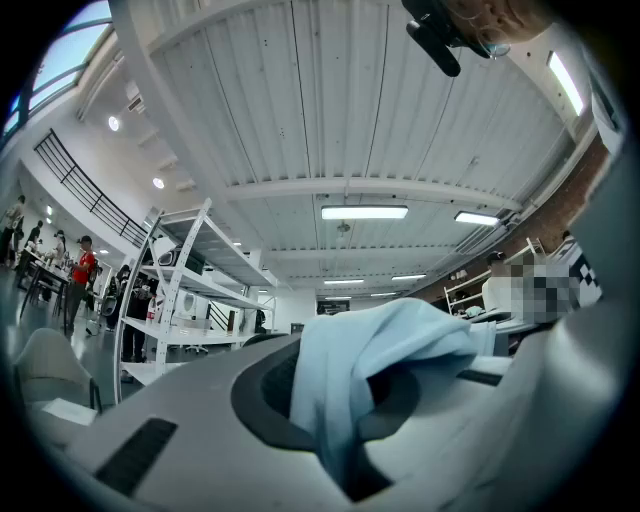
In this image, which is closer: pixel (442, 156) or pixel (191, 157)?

Pixel (442, 156) and pixel (191, 157) differ in depth, and the closer of them is pixel (191, 157).

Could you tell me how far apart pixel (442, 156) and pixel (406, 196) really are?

As the crow flies, pixel (442, 156) to pixel (406, 196) is 2.6 feet.

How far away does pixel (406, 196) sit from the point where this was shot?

The range from the camera to pixel (406, 196) is 6.8 feet.

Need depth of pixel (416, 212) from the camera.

From where the picture was taken, pixel (416, 212) is about 7.8 feet away.

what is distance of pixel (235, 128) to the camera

Looking through the camera, pixel (235, 128) is about 4.0 feet away.

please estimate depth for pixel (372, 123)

As far as I can tell, pixel (372, 123) is 4.0 feet from the camera.

